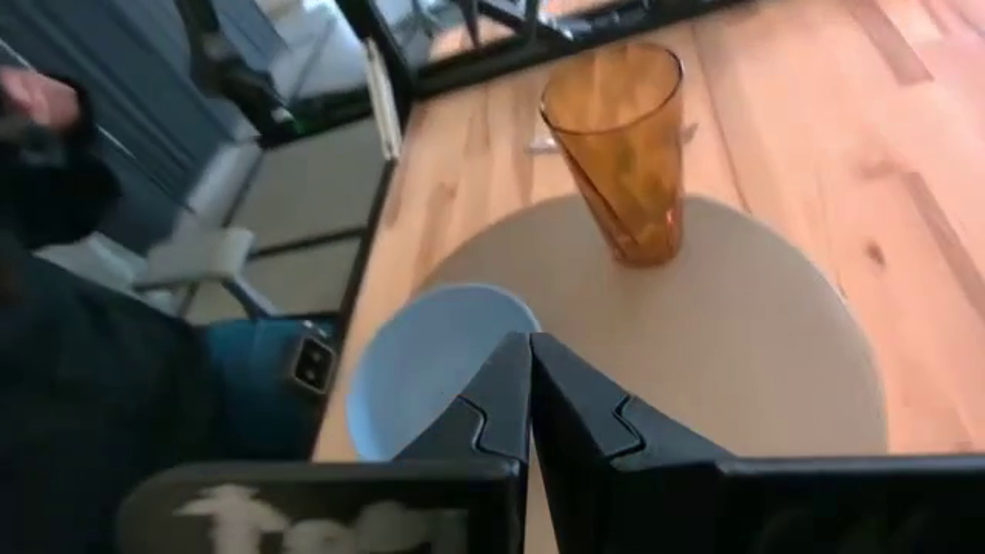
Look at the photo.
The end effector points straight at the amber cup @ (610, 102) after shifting 7 cm to the right and 4 cm up.
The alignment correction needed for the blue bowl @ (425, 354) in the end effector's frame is 6 cm to the left and 14 cm down.
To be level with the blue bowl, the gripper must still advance 26 cm.
